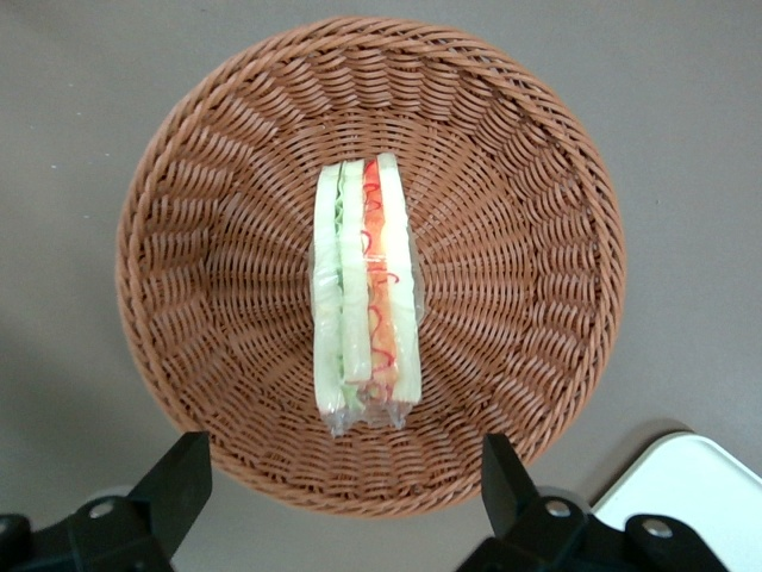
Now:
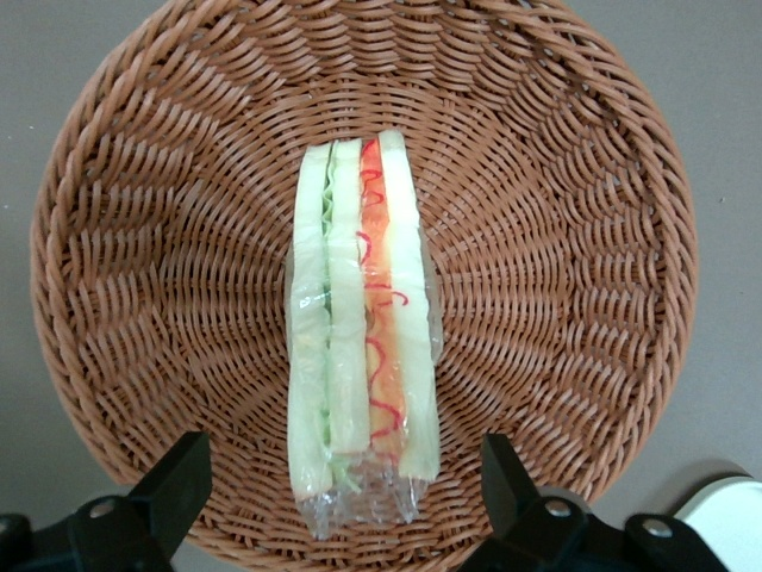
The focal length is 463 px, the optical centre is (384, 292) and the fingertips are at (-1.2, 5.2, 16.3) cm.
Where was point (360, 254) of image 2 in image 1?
[363, 246]
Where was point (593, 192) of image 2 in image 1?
[546, 197]
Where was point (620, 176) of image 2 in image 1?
[564, 185]
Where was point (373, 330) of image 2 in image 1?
[373, 300]
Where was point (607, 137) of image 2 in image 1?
[552, 156]
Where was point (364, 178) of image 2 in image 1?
[366, 190]
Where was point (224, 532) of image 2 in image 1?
[260, 470]
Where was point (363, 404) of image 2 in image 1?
[366, 349]
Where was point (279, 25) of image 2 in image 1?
[301, 77]
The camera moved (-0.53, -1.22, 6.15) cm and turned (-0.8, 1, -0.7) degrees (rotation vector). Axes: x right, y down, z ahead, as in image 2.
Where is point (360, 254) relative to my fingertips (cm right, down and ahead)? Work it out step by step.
Same point in image 1: (363, 246)
Lens distortion: small
Without the rotation = (363, 246) rotated by (0.8, -1, 0.7) degrees = (355, 239)
Parallax in y = 239 − 254 = -15 px
Pixels from centre = 239 − 292 = -53 px
Depth = (focal length × move down − pixels from centre × move ahead) / parallax = (463 × (-1.22) − (-53) × 6.15) / (-15) = (-564.86 − (-325.95)) / (-15) = -238.91 / (-15) = 15.9 cm
Right of the camera = (x − centre x) × depth / focal length = (360 − 384) × 15.9 / 463 = -0.8 cm
Down from the camera = (y − centre y) × depth / focal length = (254 − 292) × 15.9 / 463 = -1.3 cm
From the fingertips = (right, down, depth) − fingertips = (-0.8, -1.3, 15.9) − (-1.2, 5.2, 16.3) = (0.4, -6.5, -0.4) cm
If I closed now, would that point be between the fingertips? no
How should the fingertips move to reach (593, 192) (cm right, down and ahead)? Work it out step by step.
Same point in image 1: (546, 197)
Lens distortion: small
Without the rotation = (546, 197) rotated by (0.8, -1, 0.7) degrees = (539, 193)
Parallax in x = 539 − 593 = -54 px
Pixels from centre = 539 − 384 = 155 px
Depth = (focal length × move right − pixels from centre × move ahead) / parallax = (463 × (-0.53) − 155 × 6.15) / (-54) = (-245.39 − 953.25) / (-54) = -1198.64 / (-54) = 22.2 cm
Right of the camera = (x − centre x) × depth / focal length = (593 − 384) × 22.2 / 463 = 10.0 cm
Down from the camera = (y − centre y) × depth / focal length = (192 − 292) × 22.2 / 463 = -4.8 cm
From the fingertips = (right, down, depth) − fingertips = (10.0, -4.8, 22.2) − (-1.2, 5.2, 16.3) = (11.2, -10.0, 5.9) cm
If I closed now, would that point be between the fingertips? no
